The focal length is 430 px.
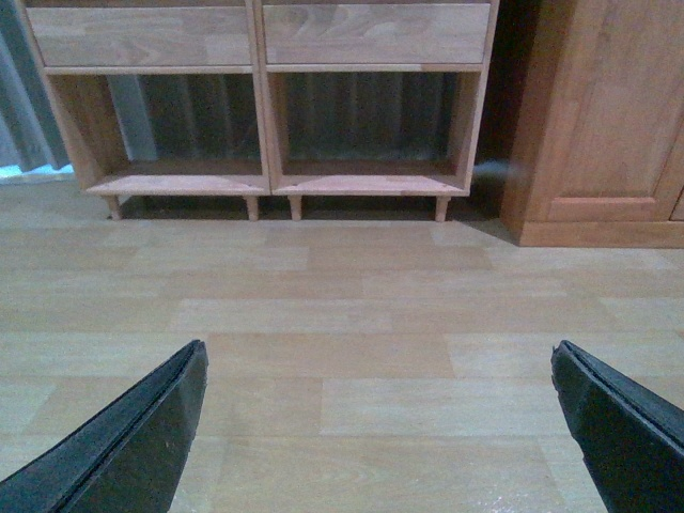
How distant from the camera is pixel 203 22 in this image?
1.043 m

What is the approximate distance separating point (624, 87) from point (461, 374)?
794 mm

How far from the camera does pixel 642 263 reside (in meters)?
1.122

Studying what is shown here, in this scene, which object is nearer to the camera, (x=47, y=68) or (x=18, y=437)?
(x=18, y=437)

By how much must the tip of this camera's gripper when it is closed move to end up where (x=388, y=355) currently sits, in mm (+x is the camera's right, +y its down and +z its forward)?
(83, 163, 739)

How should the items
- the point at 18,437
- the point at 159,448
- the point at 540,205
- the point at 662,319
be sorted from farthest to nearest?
the point at 540,205 → the point at 662,319 → the point at 18,437 → the point at 159,448

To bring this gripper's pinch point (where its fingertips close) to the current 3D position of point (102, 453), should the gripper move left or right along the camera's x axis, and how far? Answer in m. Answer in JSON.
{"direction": "left", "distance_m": 0.045}

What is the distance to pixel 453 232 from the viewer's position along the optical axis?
1275 millimetres

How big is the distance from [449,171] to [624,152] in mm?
530

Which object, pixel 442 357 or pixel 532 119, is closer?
pixel 442 357

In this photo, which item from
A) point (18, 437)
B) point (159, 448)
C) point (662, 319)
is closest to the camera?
point (159, 448)

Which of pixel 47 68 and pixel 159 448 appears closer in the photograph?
pixel 159 448

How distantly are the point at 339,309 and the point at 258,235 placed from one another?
1.395ft

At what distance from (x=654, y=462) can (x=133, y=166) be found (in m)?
1.706

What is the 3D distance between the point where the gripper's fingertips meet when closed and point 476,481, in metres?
0.627

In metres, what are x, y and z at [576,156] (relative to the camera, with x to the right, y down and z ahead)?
(0.604, -0.271, 1.089)

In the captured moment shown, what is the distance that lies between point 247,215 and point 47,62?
25.85 inches

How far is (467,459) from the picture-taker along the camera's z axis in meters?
0.649

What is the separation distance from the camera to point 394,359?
0.831 metres

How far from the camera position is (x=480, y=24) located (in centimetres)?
103.1

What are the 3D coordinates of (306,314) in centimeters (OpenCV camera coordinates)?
(-8.0, 11.8, 94.3)

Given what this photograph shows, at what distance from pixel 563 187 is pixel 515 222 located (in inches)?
6.35

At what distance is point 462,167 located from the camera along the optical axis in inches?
51.69

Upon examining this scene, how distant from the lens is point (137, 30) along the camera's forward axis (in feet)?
3.463

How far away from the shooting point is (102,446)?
0.220 ft

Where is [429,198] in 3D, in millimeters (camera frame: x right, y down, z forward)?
(304, -221, 1491)

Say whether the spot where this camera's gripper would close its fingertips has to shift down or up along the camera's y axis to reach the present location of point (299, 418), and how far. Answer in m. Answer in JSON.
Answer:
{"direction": "down", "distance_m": 0.242}
